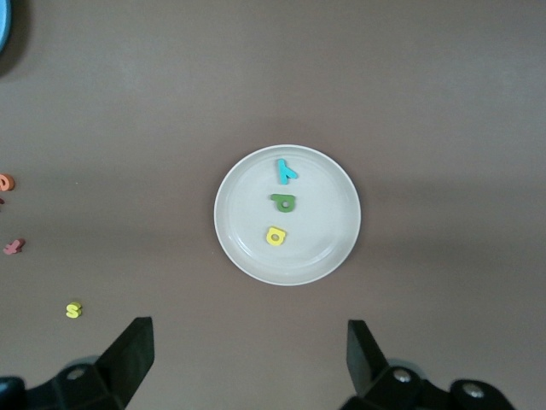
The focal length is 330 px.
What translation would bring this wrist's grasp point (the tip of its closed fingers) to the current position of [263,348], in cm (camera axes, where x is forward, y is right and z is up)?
(36.9, -0.9, -16.9)

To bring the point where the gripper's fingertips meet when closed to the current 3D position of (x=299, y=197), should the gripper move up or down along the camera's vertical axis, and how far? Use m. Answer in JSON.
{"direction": "up", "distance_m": 0.072}

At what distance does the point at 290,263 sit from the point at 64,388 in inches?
15.54

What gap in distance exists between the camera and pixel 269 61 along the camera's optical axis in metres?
0.421

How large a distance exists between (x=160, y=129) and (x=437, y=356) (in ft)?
1.764

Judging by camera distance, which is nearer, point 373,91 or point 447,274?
point 373,91

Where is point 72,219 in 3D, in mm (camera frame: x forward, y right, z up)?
(498, -307, -19)

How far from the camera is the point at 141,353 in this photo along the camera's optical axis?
0.446 ft

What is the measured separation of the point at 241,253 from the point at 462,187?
318mm

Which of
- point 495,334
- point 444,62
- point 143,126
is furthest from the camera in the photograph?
point 495,334

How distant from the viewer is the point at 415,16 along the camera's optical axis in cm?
39.7

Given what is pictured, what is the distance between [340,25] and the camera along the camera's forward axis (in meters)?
0.405

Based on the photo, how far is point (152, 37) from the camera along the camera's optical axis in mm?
424

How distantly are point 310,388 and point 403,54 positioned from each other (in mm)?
521

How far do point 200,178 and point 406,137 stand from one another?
0.285 meters

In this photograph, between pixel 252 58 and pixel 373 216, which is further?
pixel 373 216

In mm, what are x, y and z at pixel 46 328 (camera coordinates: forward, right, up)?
(554, -388, -207)

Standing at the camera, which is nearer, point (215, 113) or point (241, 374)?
point (215, 113)

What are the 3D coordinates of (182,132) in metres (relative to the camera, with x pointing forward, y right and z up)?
(0.452, -0.128, 0.101)

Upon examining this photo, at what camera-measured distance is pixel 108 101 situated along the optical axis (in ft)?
1.473

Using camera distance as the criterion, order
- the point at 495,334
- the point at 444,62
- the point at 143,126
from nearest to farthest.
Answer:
1. the point at 444,62
2. the point at 143,126
3. the point at 495,334

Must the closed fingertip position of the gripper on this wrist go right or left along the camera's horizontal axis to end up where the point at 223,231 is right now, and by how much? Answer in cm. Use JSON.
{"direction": "left", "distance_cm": 6.1}

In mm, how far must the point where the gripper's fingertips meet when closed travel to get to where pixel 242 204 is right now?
310

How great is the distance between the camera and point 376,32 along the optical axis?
0.404 metres

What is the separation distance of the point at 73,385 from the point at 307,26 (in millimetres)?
427

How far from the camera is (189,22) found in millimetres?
417

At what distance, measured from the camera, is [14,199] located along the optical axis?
49.6 cm
